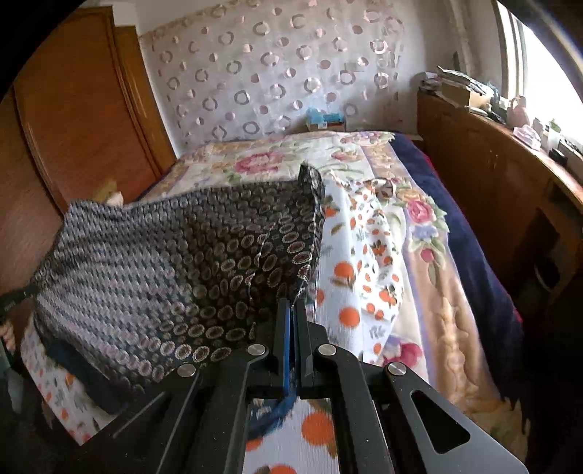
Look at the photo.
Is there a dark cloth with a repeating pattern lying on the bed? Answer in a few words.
Yes, there is

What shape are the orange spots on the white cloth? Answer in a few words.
Round

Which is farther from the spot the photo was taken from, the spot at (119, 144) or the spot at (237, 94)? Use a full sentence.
Given the spot at (119, 144) and the spot at (237, 94), the farther one from the lens is the spot at (237, 94).

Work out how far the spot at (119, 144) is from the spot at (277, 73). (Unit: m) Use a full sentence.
Measured in 3D, the distance from the spot at (119, 144) to the spot at (277, 73) is 1.3 meters.

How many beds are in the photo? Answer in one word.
One

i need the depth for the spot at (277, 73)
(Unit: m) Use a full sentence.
In camera coordinates, the spot at (277, 73) has a depth of 1.4 meters.

